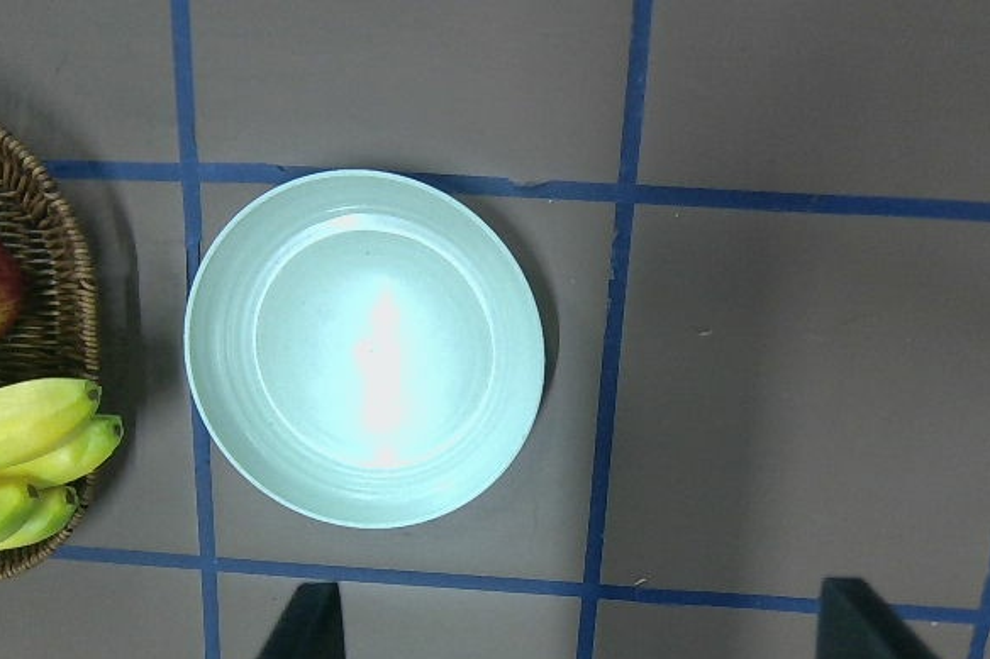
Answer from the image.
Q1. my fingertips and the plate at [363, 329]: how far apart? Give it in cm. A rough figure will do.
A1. I'd put it at 31cm.

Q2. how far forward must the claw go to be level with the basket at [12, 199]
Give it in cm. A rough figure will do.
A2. The basket at [12, 199]: 29cm.

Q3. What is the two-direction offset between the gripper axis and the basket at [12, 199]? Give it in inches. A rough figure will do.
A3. Move 12in left and 4in up.

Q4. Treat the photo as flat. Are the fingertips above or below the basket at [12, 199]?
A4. The fingertips appear below the basket at [12, 199] in the photo.

